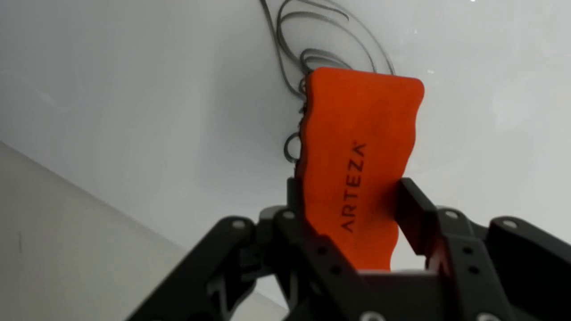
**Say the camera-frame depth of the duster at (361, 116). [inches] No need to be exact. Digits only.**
6

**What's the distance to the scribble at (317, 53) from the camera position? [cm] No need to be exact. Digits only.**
25

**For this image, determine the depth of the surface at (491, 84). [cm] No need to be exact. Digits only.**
23

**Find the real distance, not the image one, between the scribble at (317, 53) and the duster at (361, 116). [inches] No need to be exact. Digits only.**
5

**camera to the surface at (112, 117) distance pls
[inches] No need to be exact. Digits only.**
13

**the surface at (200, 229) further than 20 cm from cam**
Yes

